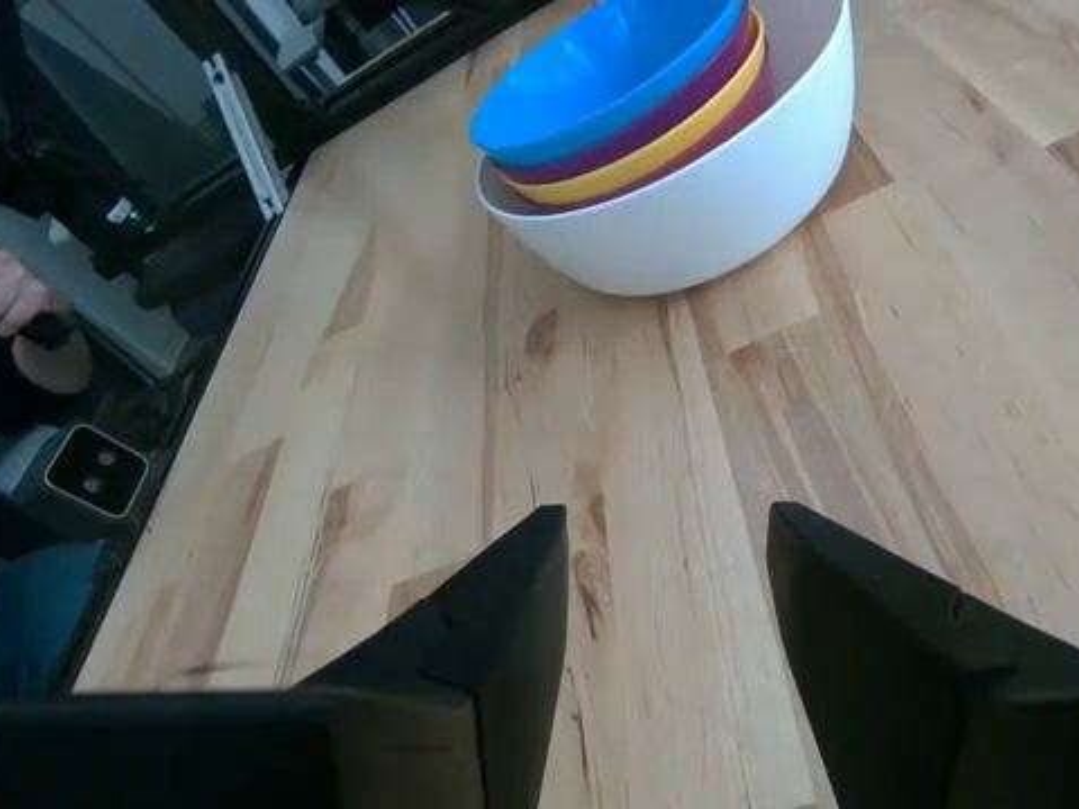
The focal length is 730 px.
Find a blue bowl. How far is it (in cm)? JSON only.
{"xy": [632, 48], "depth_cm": 31.9}
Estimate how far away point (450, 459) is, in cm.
29.9
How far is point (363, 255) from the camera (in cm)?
47.5
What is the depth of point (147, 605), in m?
0.34
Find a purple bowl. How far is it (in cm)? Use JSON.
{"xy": [722, 66], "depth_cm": 23.7}
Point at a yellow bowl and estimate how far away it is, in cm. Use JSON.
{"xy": [608, 178], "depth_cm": 24.7}
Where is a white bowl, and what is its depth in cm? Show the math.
Location: (668, 237)
Opposite edges: (541, 254), (853, 72)
Span in pixels = sqrt((853 - 541)^2 + (254 - 72)^2) = 361 px
True span ≈ 12.3 cm
Depth = focal length * true span / span in pixels = 730 * 12.3 / 361 = 24.9 cm
